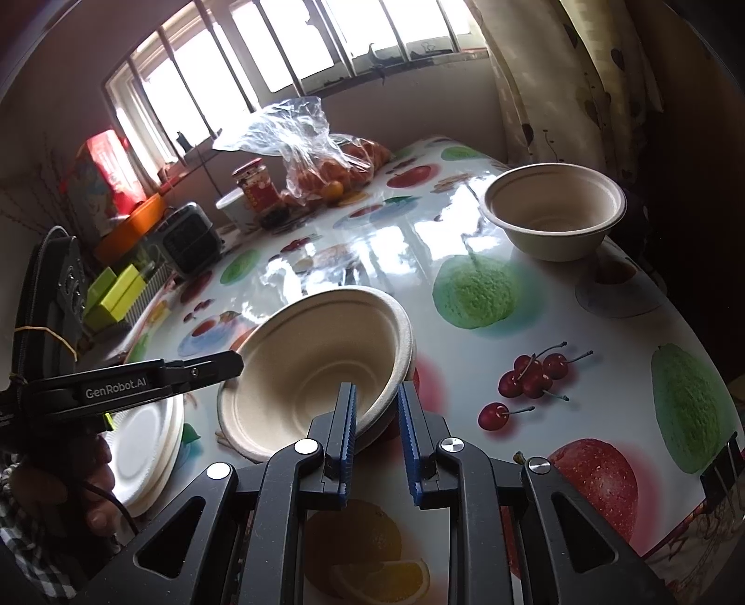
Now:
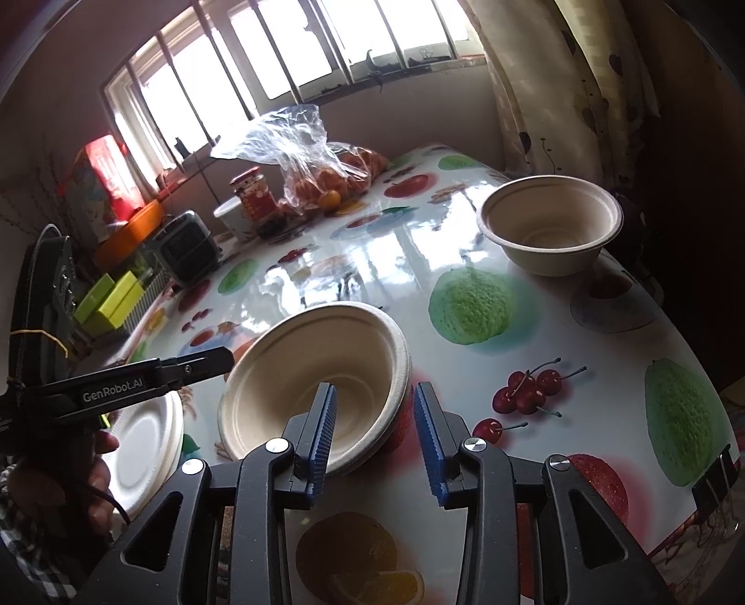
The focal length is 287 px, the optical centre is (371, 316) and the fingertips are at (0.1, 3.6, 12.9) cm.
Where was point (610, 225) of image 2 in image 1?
[613, 210]
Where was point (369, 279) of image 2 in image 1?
[371, 269]
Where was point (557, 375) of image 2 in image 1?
[563, 359]
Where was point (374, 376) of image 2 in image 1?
[377, 360]
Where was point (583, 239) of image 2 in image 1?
[586, 224]
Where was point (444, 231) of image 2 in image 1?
[447, 220]
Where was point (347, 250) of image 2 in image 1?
[350, 239]
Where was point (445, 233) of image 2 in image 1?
[448, 222]
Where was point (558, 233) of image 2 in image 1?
[561, 221]
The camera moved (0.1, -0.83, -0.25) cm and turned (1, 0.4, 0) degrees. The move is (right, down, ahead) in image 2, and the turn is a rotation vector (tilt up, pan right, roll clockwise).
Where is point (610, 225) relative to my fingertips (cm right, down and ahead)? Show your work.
Match in image 1: (613, 210)
Lens distortion: too large to triangulate
Depth ≈ 15.7 cm
Right of the camera ≈ 18.6 cm
Down from the camera ≈ -7.1 cm
Offset = (right, down, depth) - fingertips = (18.6, -7.1, 15.7) - (0.1, 3.6, 12.9) = (18.5, -10.7, 2.8) cm
Would closing now pinch that exact spot? no
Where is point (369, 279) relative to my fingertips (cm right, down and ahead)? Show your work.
Match in image 1: (371, 269)
Lens distortion: small
Without the rotation = (371, 269) rotated by (-1, -0.4, 0) degrees = (369, 274)
Disparity in y = 274 - 279 = -5 px, too small to triangulate
Depth ≈ 30.3 cm
Right of the camera = (x - centre x) · depth / focal length = (369 - 371) · 30.3 / 287 = -0.2 cm
Down from the camera = (y - centre y) · depth / focal length = (279 - 316) · 30.3 / 287 = -3.9 cm
Offset = (right, down, depth) - fingertips = (-0.2, -3.9, 30.3) - (0.1, 3.6, 12.9) = (-0.3, -7.5, 17.4) cm
Would closing now pinch that exact spot? no
